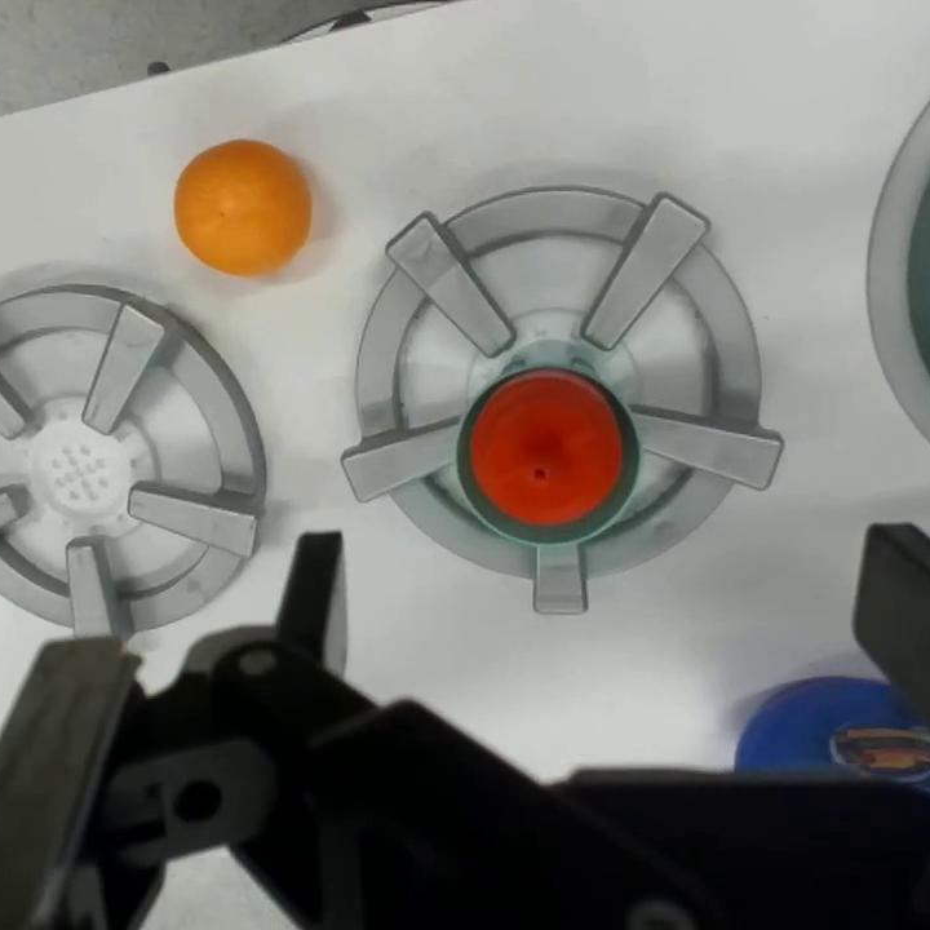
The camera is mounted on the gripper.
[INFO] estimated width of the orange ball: 4.2 centimeters.
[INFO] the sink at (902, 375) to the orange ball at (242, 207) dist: 21.0 centimeters.
